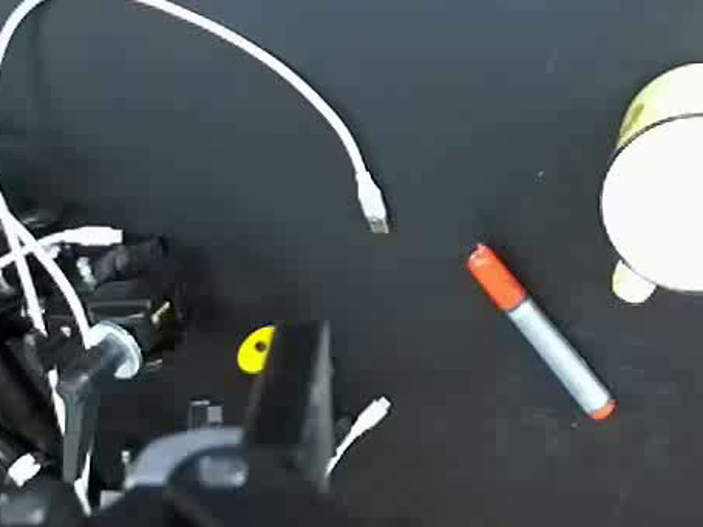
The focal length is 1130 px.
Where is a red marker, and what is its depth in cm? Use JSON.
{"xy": [556, 348], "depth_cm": 67.8}
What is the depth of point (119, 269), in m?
0.696
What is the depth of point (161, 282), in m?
0.675
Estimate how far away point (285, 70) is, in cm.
64.5
